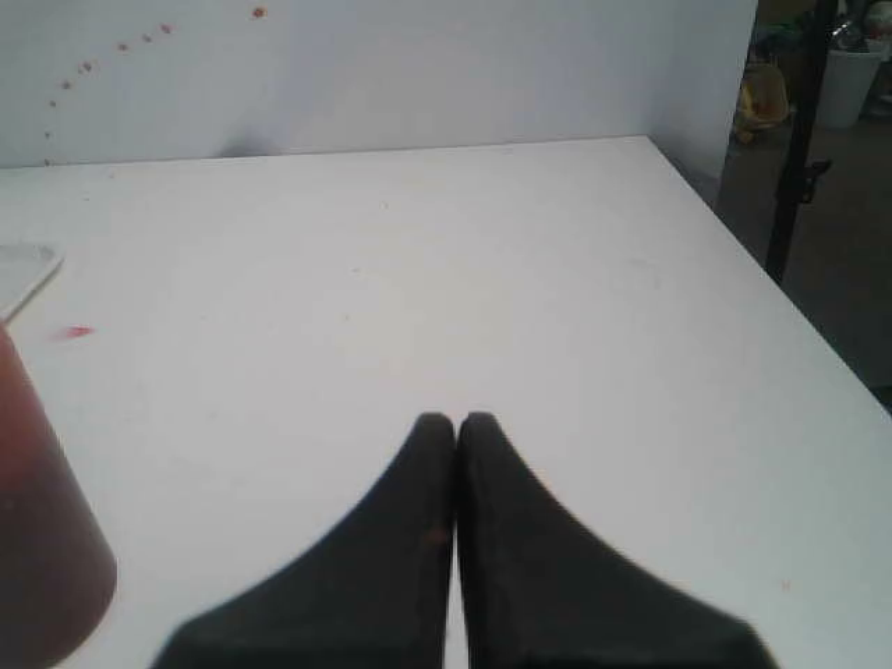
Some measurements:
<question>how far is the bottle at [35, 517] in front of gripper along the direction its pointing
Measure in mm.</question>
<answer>107 millimeters</answer>
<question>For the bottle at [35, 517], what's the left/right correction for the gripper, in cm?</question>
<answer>left: 15 centimeters</answer>
